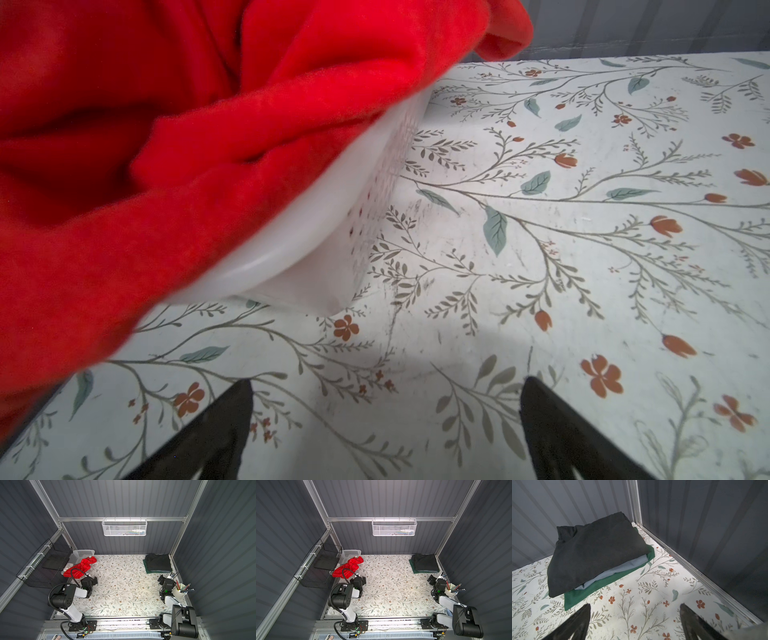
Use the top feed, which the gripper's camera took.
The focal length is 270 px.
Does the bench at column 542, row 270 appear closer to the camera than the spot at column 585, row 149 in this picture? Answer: yes
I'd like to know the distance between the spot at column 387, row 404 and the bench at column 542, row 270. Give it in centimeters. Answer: approximately 11.3 centimeters
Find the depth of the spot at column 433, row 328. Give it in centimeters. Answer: approximately 15.0 centimeters
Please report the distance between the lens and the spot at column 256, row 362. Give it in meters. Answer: approximately 0.154 meters
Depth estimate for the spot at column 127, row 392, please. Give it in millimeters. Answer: approximately 155 millimeters
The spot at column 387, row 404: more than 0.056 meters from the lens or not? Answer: yes
